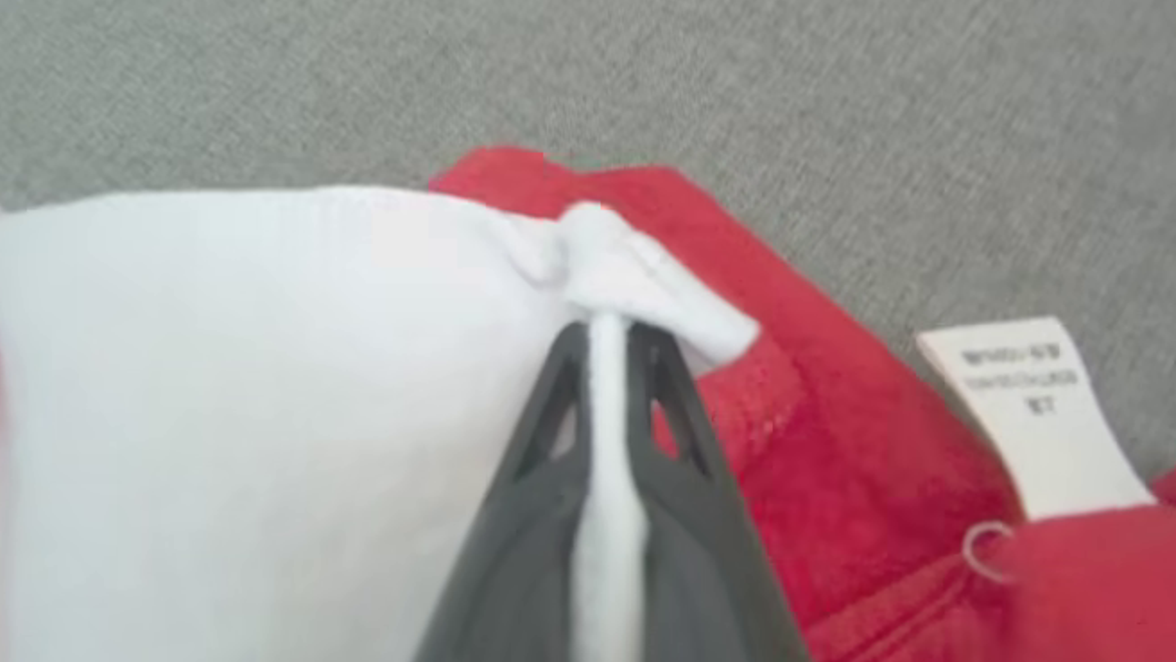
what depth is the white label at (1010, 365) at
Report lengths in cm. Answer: 12.6 cm
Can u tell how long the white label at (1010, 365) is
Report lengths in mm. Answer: 29 mm
